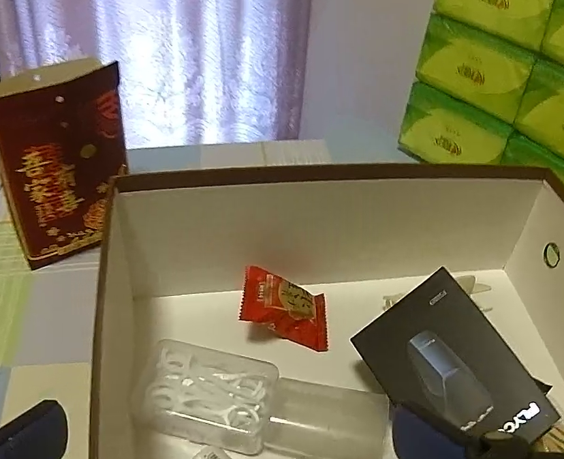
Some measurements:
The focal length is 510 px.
[request] how far between the point at column 430, row 187 and the point at column 441, row 129
[meters] No need to be exact. Just the number.
[reply] 0.21
[request] Give the depth of the point at column 88, row 361 relative to the camera. [meters] No need to be exact. Just the number.
[reply] 0.34
[request] Estimate how far from the lens the point at column 441, row 129 is. [meters] No need to be exact. Just the number.
[reply] 0.54
[request] Depth check: is the point at column 154, row 291 in front of the point at column 331, row 396 from the camera's point of view? Reply YES or NO.
[reply] NO
